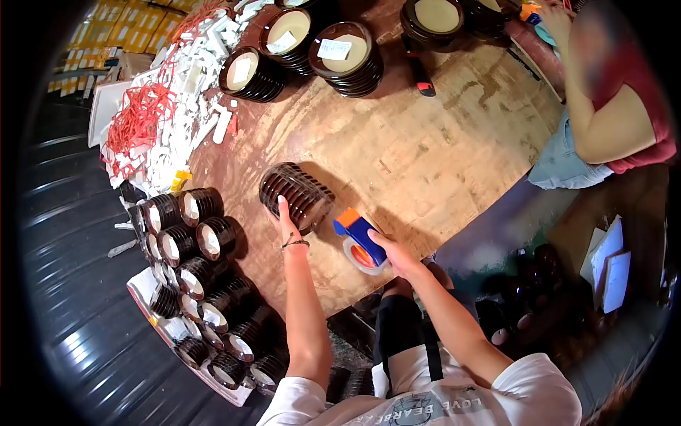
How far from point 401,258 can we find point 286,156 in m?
0.452

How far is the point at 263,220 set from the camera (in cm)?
71.1

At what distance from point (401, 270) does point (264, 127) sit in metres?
0.596

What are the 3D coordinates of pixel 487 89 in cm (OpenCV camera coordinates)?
(38.3, -35.5, 45.0)

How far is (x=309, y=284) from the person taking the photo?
460 mm

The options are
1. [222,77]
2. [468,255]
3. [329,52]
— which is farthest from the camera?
[468,255]

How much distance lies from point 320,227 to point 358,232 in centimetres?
20.3

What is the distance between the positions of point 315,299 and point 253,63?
0.607 metres

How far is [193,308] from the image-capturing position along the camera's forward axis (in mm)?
649

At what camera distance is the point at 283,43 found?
1.293ft

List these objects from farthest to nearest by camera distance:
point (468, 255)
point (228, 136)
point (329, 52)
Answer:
point (468, 255)
point (228, 136)
point (329, 52)

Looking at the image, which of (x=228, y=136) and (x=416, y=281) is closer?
(x=416, y=281)

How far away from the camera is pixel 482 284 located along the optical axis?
4.222 ft

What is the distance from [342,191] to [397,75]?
375mm

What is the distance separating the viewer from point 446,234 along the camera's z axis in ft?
1.910

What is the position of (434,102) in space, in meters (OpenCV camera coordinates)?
(0.225, -0.305, 0.501)

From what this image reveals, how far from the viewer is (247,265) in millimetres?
793

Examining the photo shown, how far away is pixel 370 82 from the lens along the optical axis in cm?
44.5

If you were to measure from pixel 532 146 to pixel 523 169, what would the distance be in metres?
0.082

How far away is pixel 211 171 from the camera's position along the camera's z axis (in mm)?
727

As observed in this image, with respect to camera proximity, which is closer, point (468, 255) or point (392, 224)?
point (392, 224)

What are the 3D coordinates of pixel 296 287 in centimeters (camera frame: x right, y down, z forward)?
(-12.0, 15.8, 44.5)

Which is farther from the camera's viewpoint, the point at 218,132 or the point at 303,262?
the point at 218,132
